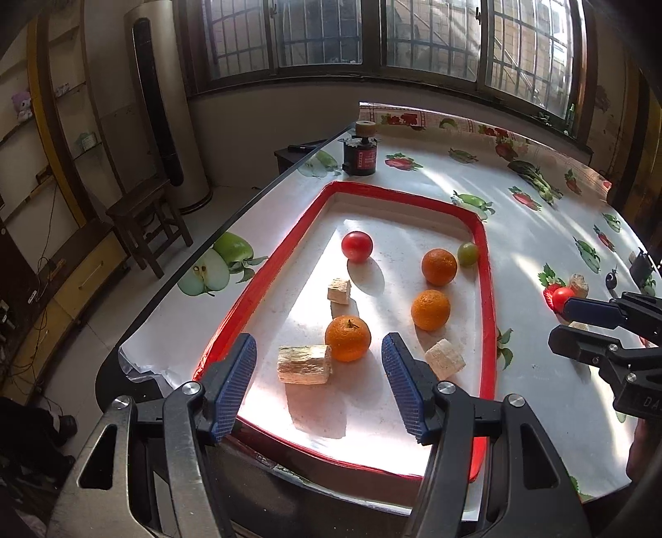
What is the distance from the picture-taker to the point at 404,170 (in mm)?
428

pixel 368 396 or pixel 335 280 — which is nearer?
pixel 368 396

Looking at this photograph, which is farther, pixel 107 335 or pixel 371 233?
pixel 107 335

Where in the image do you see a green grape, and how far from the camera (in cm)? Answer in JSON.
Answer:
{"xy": [468, 253], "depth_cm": 24.3}

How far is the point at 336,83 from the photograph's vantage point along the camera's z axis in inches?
45.52

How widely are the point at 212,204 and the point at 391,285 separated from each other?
6.351 feet

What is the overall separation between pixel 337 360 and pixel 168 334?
0.493ft

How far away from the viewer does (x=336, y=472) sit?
129 mm

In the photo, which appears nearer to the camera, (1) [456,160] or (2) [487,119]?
(1) [456,160]

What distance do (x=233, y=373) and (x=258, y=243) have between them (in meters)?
0.22

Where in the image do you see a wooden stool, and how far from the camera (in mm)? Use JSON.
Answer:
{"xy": [141, 198], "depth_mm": 1123}

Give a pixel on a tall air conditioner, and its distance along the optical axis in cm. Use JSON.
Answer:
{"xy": [166, 104], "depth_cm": 120.1}

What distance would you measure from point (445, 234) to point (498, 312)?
12.3 centimetres

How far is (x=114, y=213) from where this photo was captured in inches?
41.39

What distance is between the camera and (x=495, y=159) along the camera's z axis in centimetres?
50.2

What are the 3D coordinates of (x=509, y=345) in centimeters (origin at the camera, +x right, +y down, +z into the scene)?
(18.2, 7.0, 18.5)

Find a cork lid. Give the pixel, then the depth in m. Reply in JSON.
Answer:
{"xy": [366, 128], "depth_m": 0.359}

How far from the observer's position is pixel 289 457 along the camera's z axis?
137 millimetres

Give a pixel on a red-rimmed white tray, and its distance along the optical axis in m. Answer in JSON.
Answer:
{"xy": [490, 298], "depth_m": 0.192}

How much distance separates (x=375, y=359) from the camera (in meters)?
0.19

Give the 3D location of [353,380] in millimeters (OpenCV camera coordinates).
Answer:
(27, 82, 180)

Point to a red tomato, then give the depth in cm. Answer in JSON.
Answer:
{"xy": [357, 245], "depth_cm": 24.9}

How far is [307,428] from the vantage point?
0.507 feet
